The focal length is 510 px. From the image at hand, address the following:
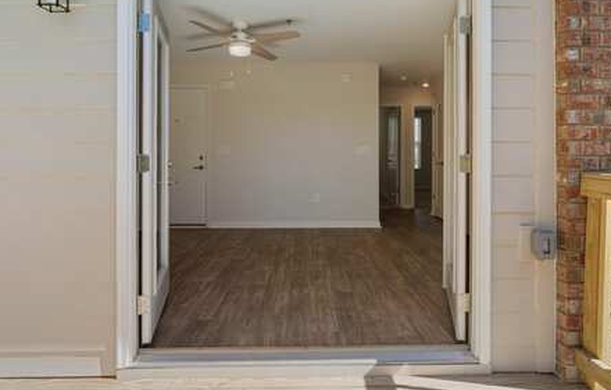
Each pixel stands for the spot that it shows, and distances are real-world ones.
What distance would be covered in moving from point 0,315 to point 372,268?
3169 millimetres

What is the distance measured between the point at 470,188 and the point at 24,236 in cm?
234

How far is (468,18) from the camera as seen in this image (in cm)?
271

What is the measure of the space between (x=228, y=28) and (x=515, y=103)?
3664 millimetres

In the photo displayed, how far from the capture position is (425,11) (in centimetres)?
506

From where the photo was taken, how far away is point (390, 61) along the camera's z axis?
7555 mm

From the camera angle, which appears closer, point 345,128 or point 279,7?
point 279,7

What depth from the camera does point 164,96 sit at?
3351 mm

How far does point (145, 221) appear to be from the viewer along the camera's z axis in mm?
2768

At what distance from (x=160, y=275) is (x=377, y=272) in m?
2.14

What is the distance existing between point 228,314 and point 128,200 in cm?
121

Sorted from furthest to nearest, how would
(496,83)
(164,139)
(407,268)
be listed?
1. (407,268)
2. (164,139)
3. (496,83)

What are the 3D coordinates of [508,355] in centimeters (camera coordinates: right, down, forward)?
(106, 83, 271)

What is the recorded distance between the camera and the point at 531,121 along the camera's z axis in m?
2.62

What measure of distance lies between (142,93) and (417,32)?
4.10 meters

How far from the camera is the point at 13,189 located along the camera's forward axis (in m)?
2.64

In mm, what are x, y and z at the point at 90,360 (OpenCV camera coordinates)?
(-1083, 831, 2687)

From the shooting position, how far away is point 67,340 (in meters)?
2.69

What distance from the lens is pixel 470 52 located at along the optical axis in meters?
2.74

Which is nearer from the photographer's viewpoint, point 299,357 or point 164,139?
point 299,357

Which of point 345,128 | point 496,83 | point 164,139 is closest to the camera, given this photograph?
point 496,83

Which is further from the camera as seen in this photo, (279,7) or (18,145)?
(279,7)

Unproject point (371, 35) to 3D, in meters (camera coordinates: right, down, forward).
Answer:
(0.79, -1.92, 6.04)
